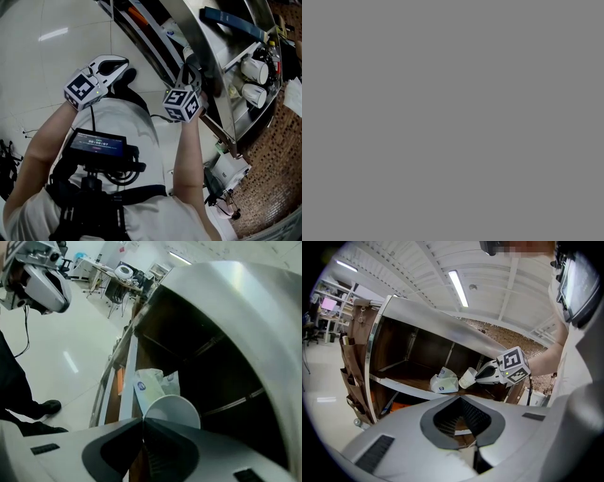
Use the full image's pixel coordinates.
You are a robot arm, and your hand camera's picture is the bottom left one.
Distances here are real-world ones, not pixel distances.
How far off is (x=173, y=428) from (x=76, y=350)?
1.311 meters

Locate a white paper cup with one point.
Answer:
(172, 409)

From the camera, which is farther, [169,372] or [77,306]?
[77,306]

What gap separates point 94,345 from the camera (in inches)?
46.76

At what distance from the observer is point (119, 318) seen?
1.998 meters

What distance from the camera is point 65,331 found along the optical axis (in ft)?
3.299

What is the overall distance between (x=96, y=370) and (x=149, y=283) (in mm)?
3021

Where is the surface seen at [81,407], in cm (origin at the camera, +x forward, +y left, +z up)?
(67.9, 62.7, -40.8)

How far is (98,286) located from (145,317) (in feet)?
9.561

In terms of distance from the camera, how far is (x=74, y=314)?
127.1 centimetres

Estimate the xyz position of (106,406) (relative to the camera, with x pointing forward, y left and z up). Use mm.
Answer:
(431, 228, -233)

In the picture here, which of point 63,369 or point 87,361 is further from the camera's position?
point 87,361

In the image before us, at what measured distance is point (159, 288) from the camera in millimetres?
327

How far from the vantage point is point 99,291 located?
2.261 meters

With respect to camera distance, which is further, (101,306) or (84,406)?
(101,306)

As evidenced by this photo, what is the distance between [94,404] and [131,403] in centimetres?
70.9

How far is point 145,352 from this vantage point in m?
0.411

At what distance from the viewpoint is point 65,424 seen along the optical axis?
1.669 feet
